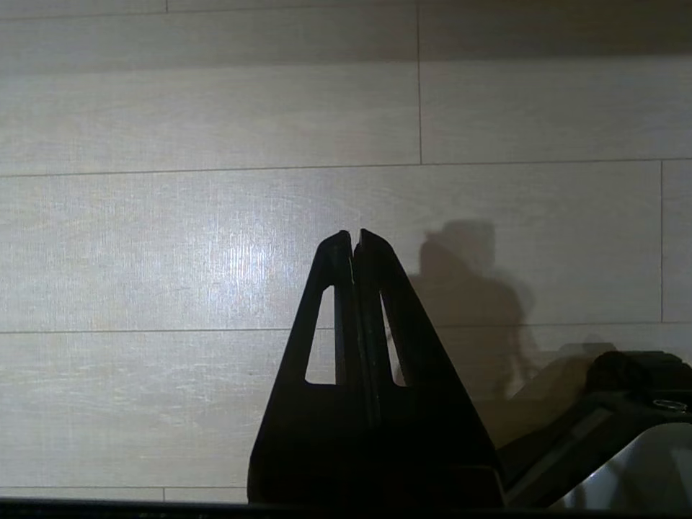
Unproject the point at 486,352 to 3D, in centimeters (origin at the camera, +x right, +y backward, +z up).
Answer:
(16.7, -57.8, -11.1)

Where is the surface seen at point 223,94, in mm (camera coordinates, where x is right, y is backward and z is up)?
(-149, -566, 202)

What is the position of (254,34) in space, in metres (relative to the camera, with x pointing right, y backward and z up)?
(-0.111, -0.566, 0.273)

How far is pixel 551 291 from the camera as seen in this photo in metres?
0.581

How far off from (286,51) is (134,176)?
0.240 meters

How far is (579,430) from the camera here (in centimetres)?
38.0

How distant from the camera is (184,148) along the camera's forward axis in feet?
1.852

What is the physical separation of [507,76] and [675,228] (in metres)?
0.269

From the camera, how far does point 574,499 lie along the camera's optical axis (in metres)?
0.340

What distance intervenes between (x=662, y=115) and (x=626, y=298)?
8.67 inches

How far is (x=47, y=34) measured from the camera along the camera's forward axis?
0.556 m

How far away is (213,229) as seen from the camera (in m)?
0.566

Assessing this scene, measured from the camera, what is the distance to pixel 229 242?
566mm

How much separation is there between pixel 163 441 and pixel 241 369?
0.441 feet

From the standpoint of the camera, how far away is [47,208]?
22.05 inches

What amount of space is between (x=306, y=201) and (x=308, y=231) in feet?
0.120

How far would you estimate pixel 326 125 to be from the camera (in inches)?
22.46

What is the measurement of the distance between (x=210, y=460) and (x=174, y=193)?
13.09 inches
